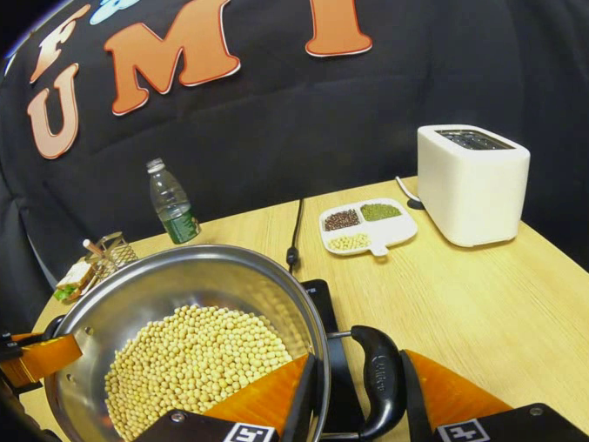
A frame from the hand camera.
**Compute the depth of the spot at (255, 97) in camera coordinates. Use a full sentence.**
The spot at (255, 97) lies at roughly 23.5 inches from the camera.

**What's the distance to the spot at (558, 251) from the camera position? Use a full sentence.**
Looking through the camera, the spot at (558, 251) is about 11.1 inches away.

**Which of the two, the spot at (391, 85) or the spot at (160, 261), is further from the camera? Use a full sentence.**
Of the two, the spot at (391, 85) and the spot at (160, 261), the farther is the spot at (391, 85).

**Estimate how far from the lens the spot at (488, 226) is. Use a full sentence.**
Seen from the camera, the spot at (488, 226) lies at a depth of 12.6 inches.

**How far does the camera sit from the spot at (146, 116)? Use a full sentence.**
The spot at (146, 116) has a depth from the camera of 23.8 inches.

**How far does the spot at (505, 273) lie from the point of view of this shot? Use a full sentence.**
The camera sees the spot at (505, 273) at a depth of 11.4 inches.

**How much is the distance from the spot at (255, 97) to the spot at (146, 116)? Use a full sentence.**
The spot at (255, 97) and the spot at (146, 116) are 11.7 inches apart.

